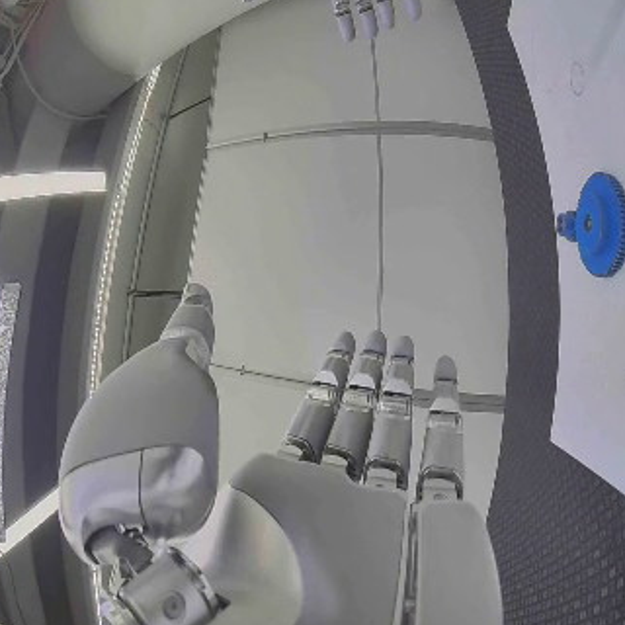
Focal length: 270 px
In three-dimensional space, how far apart are the surface at (49,256) and the surface at (45,426)? Reply in plain English. Estimated: 75.1 centimeters.
How distant is the surface at (225,165) from the surface at (379,231)? Reply in plain English. It's about 78.0 centimeters.
What depth does the camera see the surface at (217,196) at? Reply in plain English. That's 115.7 centimeters.
The surface at (225,165) or the surface at (495,258): which one is nearer the camera? Reply in plain English. It looks like the surface at (495,258) is nearer.
What's the distance from my viewpoint to the surface at (49,256)? Reply in plain English. Roughly 97.1 centimeters from the viewpoint.
What's the camera depth reading for the surface at (379,231)? Reply in plain English. Looks like 95.9 centimeters.
